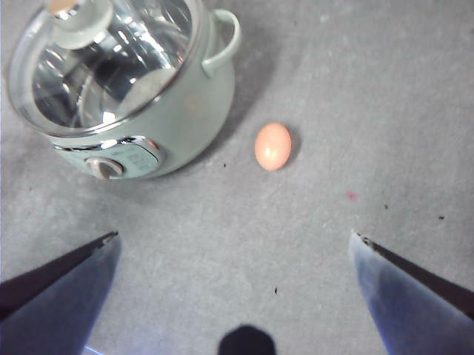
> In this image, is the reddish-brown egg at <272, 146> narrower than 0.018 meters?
no
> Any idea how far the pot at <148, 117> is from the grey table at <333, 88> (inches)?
9.1 inches
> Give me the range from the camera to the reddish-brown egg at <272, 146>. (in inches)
14.8 inches
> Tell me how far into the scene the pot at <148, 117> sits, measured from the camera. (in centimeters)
32.1 centimeters
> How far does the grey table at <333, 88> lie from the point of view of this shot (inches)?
16.5 inches
